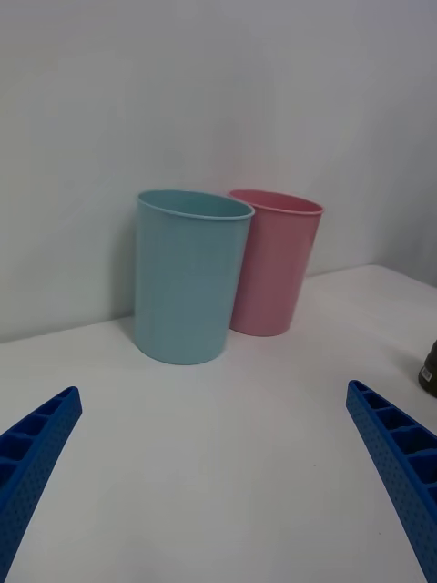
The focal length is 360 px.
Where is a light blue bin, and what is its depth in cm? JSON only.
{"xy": [188, 261], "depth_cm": 44.1}
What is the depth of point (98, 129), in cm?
47.5
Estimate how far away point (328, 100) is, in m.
0.696
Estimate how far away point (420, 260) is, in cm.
115.2
